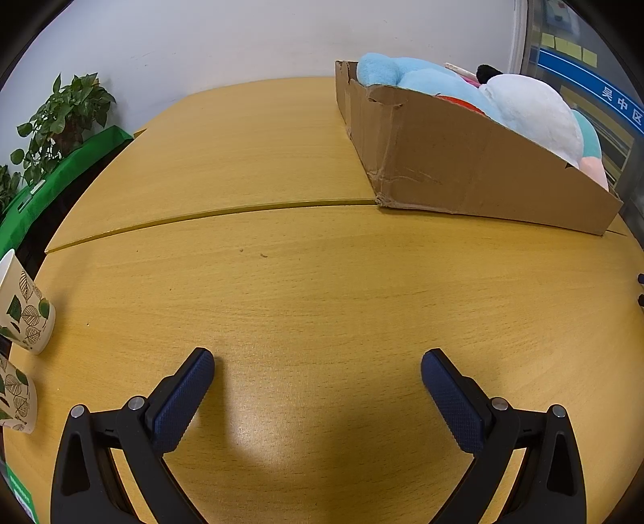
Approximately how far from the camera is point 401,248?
0.156 meters

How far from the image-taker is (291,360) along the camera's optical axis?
114 millimetres

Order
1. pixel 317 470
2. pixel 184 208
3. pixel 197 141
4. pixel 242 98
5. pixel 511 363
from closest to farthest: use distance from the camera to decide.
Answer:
pixel 317 470
pixel 511 363
pixel 184 208
pixel 197 141
pixel 242 98

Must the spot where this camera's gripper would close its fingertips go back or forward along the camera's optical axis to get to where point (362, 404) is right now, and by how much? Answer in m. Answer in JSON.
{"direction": "back", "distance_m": 0.029}

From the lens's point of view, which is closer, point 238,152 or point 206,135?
point 238,152

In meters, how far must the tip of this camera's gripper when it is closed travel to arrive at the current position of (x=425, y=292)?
0.069

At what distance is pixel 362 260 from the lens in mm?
150

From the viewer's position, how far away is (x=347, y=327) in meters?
0.125

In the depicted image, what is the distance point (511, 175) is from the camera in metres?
0.144

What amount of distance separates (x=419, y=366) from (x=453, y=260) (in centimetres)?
8.1

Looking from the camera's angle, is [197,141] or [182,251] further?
[197,141]

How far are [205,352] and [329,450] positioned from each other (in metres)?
0.071

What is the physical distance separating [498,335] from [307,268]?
0.126 metres

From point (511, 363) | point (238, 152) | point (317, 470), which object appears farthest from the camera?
point (238, 152)

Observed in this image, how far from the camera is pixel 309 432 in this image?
94 millimetres

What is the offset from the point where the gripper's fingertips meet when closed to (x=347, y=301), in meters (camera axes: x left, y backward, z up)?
(-0.016, -0.003, 0.022)

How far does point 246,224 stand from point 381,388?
13.8 centimetres

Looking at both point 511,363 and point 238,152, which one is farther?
point 238,152

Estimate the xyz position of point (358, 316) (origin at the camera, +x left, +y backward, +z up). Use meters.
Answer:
(-0.021, -0.129, -0.020)

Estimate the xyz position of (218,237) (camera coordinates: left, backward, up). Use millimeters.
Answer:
(70, -164, 29)

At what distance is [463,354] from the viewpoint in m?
0.113

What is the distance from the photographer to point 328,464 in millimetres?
85

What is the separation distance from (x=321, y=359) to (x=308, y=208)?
11.2 centimetres

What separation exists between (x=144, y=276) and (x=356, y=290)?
0.473ft

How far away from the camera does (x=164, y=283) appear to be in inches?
5.54

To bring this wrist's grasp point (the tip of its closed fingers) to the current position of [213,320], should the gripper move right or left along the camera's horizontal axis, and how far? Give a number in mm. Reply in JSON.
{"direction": "left", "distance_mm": 57}

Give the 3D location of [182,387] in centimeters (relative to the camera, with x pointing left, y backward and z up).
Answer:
(5.1, -7.5, -4.1)
